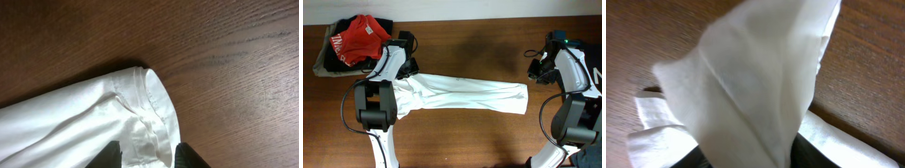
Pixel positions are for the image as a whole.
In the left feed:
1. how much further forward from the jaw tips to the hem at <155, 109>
8.0 cm
